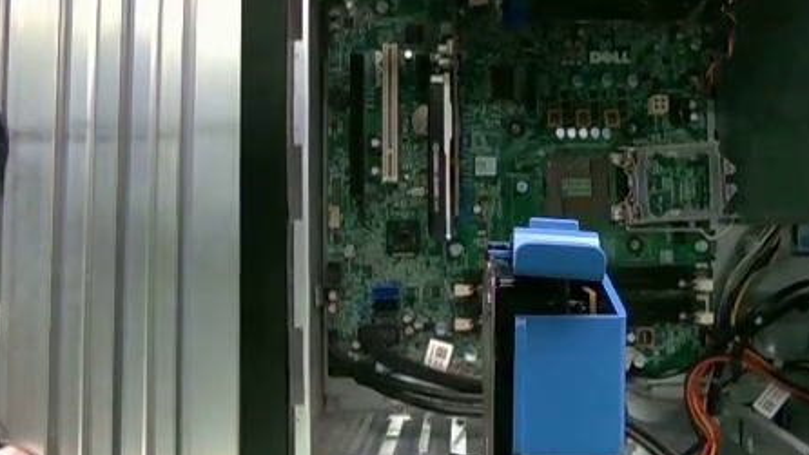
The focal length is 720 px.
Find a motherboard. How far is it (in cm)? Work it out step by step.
Position in the image: (485, 118)
Endpoints: (327, 175), (730, 175)
Apparent size = 730 - 327 = 403 px
Actual size ≈ 24.9 cm
Depth = focal length · actual size / apparent size = 720 · 24.9 / 403 = 44.5 cm
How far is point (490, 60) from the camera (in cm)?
45.9
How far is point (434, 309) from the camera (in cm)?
44.7
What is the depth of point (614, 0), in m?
0.379
